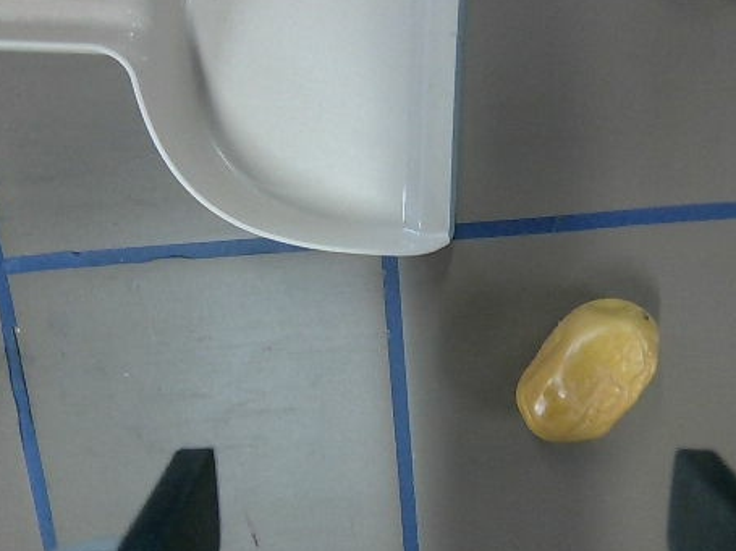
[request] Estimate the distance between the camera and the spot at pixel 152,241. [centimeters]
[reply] 47.3
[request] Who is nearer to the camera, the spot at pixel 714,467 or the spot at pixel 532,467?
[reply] spot at pixel 714,467
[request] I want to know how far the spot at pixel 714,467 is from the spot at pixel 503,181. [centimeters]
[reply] 32.6
